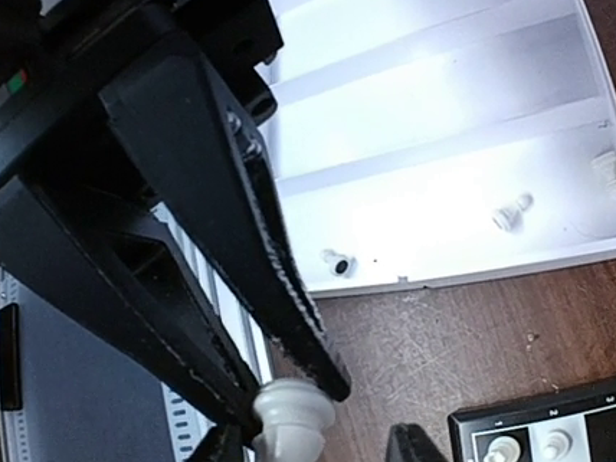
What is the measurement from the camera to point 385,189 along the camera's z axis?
331 millimetres

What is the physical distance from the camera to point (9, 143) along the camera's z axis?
84 mm

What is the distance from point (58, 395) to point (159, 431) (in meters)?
0.21

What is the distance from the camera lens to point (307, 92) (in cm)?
38.4

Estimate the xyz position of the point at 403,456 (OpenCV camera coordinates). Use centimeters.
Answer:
(1.7, 4.0, 8.0)

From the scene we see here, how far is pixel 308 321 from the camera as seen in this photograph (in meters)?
0.10

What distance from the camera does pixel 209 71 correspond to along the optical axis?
8.6cm

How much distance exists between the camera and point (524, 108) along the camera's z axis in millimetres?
282

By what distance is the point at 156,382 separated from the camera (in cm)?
42.7

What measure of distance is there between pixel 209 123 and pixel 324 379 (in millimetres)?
56

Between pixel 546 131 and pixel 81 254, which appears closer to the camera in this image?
pixel 81 254

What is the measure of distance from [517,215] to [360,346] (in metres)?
0.13

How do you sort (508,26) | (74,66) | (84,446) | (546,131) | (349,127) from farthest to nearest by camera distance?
(84,446) > (349,127) > (508,26) > (546,131) > (74,66)

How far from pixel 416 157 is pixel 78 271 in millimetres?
267

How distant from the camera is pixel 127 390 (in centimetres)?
45.0

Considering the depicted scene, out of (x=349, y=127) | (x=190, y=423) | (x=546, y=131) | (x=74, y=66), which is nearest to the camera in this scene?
(x=74, y=66)

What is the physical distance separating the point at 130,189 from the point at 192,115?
0.05 metres

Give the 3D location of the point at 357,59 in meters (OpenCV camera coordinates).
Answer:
(0.038, -0.129, 0.352)

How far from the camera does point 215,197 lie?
87 mm

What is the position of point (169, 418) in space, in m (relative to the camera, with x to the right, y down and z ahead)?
(-0.124, 0.171, 0.410)

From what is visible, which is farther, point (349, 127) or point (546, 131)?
point (349, 127)

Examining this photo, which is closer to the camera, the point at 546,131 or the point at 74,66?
the point at 74,66

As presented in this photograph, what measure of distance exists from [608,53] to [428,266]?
18.1 cm
